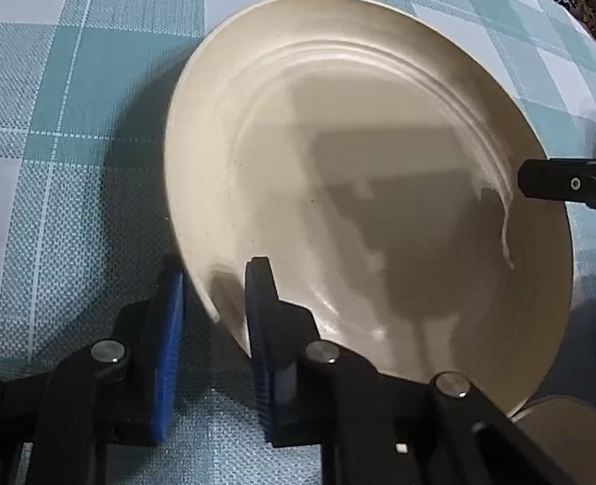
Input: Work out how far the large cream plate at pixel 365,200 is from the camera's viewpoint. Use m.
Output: ~0.176 meters.
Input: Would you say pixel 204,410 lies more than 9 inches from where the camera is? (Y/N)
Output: N.
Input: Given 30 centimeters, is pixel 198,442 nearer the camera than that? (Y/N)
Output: Y.
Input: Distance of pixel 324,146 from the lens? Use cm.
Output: ~17.5 centimeters.
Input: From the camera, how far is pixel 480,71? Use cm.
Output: ~20.2 centimeters.
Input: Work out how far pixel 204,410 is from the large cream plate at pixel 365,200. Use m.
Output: ~0.102 meters.
